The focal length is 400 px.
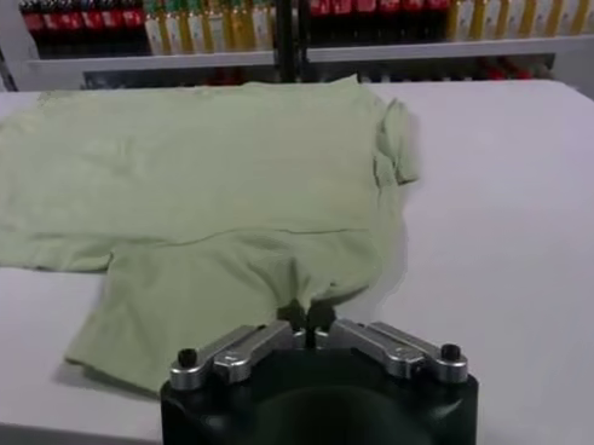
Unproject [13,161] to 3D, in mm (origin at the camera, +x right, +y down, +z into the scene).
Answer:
(-324, -70, 455)

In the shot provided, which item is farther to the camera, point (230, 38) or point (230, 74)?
point (230, 74)

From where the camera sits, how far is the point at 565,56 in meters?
1.43

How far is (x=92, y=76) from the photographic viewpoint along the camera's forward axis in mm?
1679

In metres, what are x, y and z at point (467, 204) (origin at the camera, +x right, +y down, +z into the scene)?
(0.141, -0.014, 0.332)

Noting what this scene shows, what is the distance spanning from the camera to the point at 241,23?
129.4 cm

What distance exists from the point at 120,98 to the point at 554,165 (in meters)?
0.61

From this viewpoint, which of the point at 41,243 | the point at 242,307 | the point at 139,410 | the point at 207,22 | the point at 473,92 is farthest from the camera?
the point at 207,22

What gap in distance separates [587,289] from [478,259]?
0.06 m

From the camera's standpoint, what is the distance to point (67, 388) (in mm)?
204

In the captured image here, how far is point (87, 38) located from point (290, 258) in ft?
4.83

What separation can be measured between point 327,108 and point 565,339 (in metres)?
0.41

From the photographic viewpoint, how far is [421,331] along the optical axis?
223 millimetres

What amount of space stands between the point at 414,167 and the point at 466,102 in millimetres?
220

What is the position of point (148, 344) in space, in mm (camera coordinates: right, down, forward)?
(-82, 67, 221)

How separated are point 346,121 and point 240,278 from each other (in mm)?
306

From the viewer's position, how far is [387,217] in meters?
0.32

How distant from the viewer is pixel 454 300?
0.24 m

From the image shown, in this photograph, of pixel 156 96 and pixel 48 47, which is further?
pixel 48 47

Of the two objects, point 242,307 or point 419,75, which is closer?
point 242,307

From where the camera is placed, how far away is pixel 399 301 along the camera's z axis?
24.4 centimetres

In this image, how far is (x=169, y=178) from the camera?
0.40 metres

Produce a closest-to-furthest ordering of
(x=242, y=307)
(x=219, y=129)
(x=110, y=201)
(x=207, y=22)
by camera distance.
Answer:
(x=242, y=307) < (x=110, y=201) < (x=219, y=129) < (x=207, y=22)
